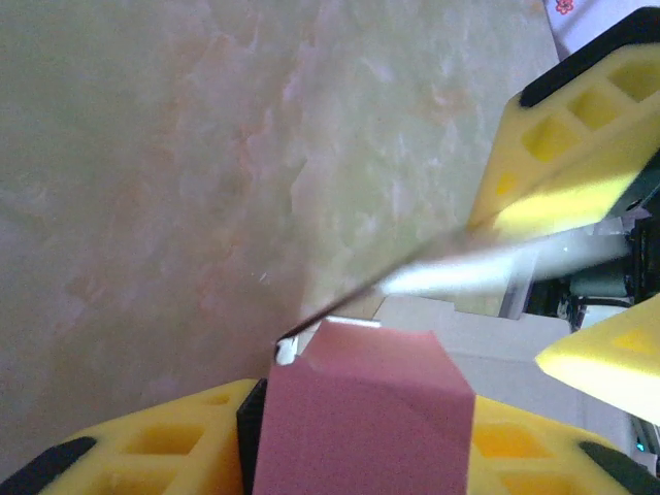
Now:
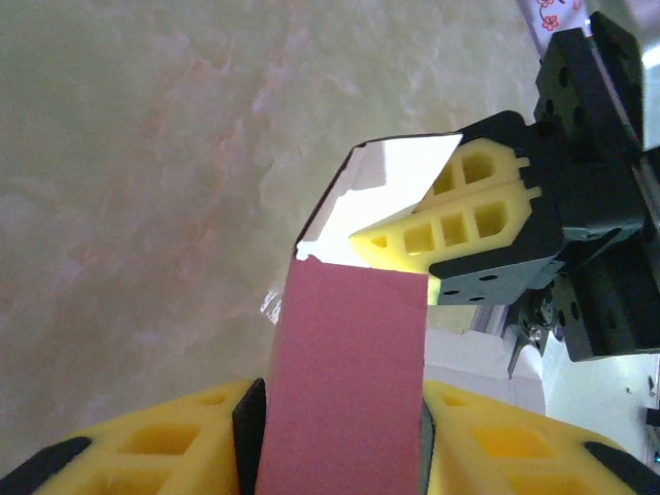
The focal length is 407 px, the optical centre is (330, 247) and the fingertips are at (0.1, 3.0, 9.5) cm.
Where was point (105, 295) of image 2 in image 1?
[115, 337]
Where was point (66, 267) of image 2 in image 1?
[65, 305]
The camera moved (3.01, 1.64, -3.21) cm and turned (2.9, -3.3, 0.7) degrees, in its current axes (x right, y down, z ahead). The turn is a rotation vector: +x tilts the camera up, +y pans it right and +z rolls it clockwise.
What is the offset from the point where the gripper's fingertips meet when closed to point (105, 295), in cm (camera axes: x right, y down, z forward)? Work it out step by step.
In image 1: (115, 337)
Lens distortion: small
Corrected for the turn = (115, 337) rotated by (-2.9, 3.3, -0.7) degrees = (143, 358)
Disparity in y = 358 - 295 = 63 px
Pixels from centre = 358 - 247 = 111 px
Depth = (focal length × move down - pixels from centre × move ahead) / disparity = (407 × 1.64 - 111 × (-3.21)) / 63 = (667.48 - (-356.31)) / 63 = 1023.79 / 63 = 16.3 cm
Right of the camera = (x - centre x) × depth / focal length = (105 - 330) × 16.3 / 407 = -9.0 cm
Down from the camera = (y - centre y) × depth / focal length = (295 - 247) × 16.3 / 407 = 1.9 cm
From the fingertips = (right, down, depth) - fingertips = (-9.0, 1.9, 16.3) - (0.1, 3.0, 9.5) = (-9.1, -1.1, 6.8) cm
Between the fingers? no
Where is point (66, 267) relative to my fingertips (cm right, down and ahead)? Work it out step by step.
In image 1: (65, 305)
Lens distortion: small
Corrected for the turn = (65, 305) rotated by (-2.9, 3.3, -0.7) degrees = (96, 327)
Disparity in y = 327 - 267 = 60 px
Pixels from centre = 327 - 247 = 80 px
Depth = (focal length × move down - pixels from centre × move ahead) / disparity = (407 × 1.64 - 80 × (-3.21)) / 60 = (667.48 - (-256.8)) / 60 = 924.28 / 60 = 15.4 cm
Right of the camera = (x - centre x) × depth / focal length = (66 - 330) × 15.4 / 407 = -10.0 cm
Down from the camera = (y - centre y) × depth / focal length = (267 - 247) × 15.4 / 407 = 0.8 cm
From the fingertips = (right, down, depth) - fingertips = (-10.0, 0.8, 15.4) - (0.1, 3.0, 9.5) = (-10.1, -2.2, 5.9) cm
Between the fingers? no
